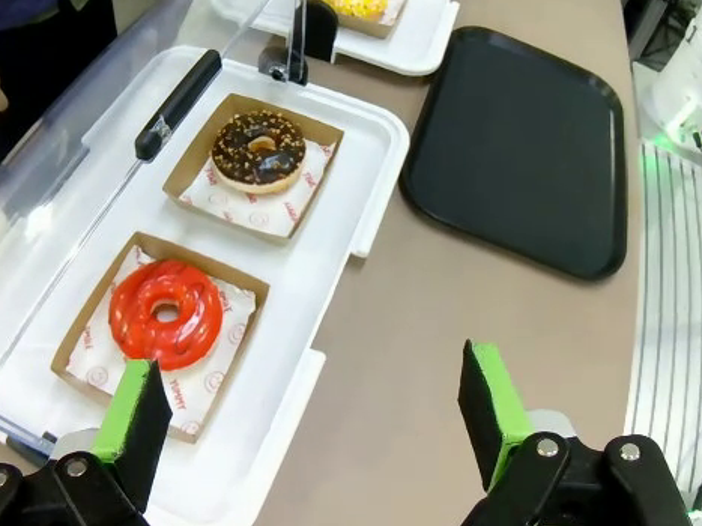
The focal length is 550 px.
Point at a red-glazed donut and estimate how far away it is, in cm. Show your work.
Location: (182, 341)
Endpoints: (113, 294), (218, 332)
Size in the image = sqrt((218 - 113)^2 + (332 - 294)^2) = 112 px
Physical size ≈ 9.2 cm
Distance = focal length * physical size / size in the image = 550 * 9.2 / 112 = 45.2 cm
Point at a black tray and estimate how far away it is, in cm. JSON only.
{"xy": [516, 158], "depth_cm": 57.6}
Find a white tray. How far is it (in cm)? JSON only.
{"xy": [412, 50], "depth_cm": 66.7}
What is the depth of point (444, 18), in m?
0.683
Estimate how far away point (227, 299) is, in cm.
46.5
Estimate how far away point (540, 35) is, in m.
0.713
